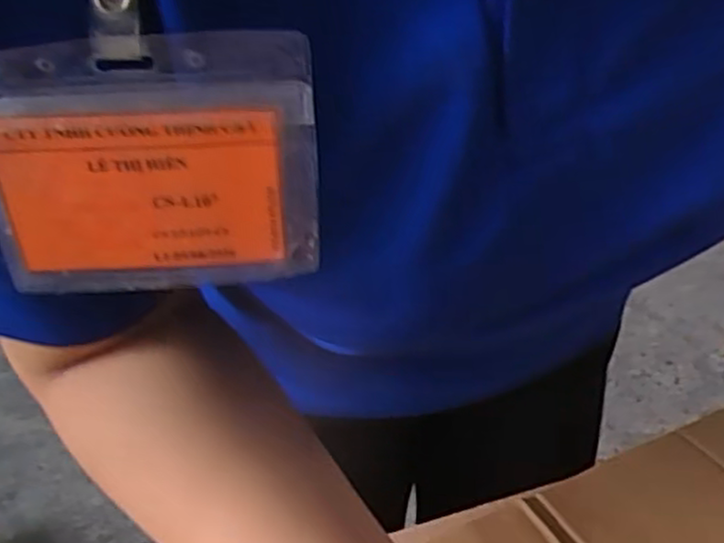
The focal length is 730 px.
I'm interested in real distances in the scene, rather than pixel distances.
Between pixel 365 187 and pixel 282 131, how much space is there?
0.03m

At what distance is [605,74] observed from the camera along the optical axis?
0.759 feet

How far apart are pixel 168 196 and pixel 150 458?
0.420 feet

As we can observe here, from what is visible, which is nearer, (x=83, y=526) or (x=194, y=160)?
(x=194, y=160)

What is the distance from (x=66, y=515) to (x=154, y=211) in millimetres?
1511

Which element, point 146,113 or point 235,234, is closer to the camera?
point 146,113

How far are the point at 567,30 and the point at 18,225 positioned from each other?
0.580 feet

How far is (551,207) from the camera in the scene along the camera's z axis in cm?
25.3

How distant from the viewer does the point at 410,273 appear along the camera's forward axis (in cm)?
26.1

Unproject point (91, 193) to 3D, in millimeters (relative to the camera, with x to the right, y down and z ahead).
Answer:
(-81, -24, 217)

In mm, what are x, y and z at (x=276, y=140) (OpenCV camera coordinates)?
(-25, -39, 215)

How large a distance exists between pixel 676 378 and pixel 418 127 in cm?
170.3

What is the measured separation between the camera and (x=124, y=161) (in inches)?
8.40

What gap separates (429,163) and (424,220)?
0.068 feet

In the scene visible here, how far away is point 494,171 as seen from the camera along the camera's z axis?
0.24m

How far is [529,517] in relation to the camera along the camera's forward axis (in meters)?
0.50

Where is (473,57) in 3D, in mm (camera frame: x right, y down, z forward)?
(33, -63, 217)

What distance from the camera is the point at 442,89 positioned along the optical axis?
0.22m

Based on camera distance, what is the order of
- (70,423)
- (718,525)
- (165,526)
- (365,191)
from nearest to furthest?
(365,191) < (165,526) < (70,423) < (718,525)

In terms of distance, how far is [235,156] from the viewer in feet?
0.71

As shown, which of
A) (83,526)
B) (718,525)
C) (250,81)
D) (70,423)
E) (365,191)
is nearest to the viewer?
(250,81)

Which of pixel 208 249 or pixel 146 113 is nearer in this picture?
pixel 146 113

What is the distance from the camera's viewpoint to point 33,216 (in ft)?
0.72
